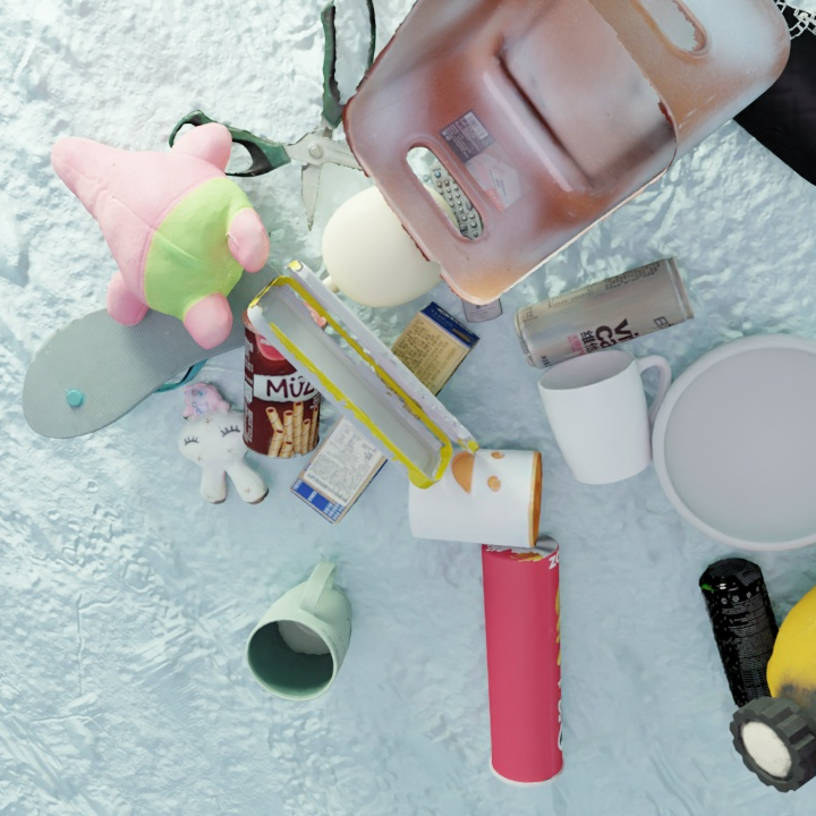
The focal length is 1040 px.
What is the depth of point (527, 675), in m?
0.900
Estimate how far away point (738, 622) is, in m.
0.865
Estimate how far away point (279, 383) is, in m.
0.859
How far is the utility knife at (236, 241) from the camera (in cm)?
92.6
